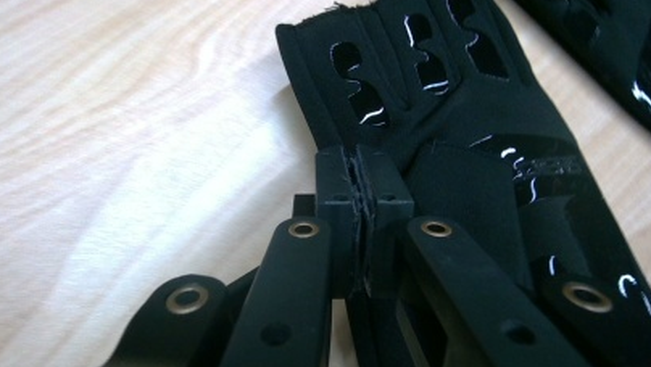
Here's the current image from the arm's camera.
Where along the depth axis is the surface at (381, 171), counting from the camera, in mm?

~94 mm

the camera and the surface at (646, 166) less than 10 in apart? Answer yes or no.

Yes

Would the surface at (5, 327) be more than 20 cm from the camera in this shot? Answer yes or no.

No

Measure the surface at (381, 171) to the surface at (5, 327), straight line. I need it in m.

~0.11 m

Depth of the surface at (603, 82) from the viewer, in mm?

~148 mm

